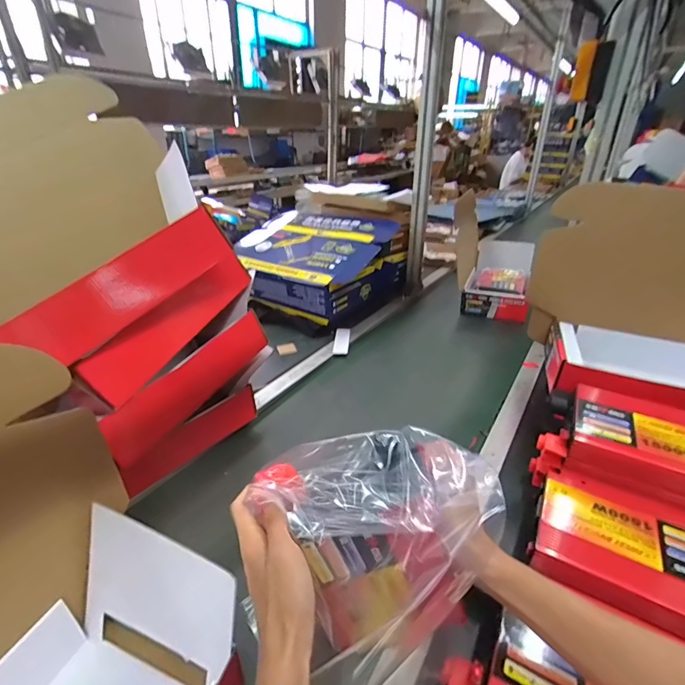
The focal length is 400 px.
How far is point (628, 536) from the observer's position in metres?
0.480

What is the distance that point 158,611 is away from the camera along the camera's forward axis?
0.391m

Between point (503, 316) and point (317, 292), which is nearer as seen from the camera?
point (317, 292)

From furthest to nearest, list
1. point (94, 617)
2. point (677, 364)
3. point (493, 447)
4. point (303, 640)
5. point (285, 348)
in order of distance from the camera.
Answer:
point (285, 348)
point (677, 364)
point (493, 447)
point (94, 617)
point (303, 640)

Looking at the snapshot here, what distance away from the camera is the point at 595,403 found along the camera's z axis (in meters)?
0.644

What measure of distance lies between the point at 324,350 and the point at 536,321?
0.503m

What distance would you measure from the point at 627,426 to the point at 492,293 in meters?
0.723

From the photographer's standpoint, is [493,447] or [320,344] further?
[320,344]

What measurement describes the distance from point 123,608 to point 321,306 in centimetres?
81.1

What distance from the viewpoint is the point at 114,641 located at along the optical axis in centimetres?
42.9

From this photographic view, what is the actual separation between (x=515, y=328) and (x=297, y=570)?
3.708 feet

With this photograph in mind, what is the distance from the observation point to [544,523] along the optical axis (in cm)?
49.5

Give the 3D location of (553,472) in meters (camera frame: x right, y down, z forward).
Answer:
(0.313, 0.192, 0.587)

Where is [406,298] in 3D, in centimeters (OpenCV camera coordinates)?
(22.2, -15.3, 137.8)

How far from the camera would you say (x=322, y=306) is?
110.8 centimetres

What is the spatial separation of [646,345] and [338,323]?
709 mm

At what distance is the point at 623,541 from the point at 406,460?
0.346 metres

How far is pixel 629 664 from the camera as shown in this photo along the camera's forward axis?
0.296 m

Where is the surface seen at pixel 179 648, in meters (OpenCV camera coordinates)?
(-0.160, 0.301, 0.389)

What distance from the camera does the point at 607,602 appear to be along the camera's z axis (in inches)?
17.18

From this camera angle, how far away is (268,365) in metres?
1.004

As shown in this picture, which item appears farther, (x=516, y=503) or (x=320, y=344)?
(x=320, y=344)

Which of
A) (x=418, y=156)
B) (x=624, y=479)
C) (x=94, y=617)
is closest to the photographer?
(x=94, y=617)
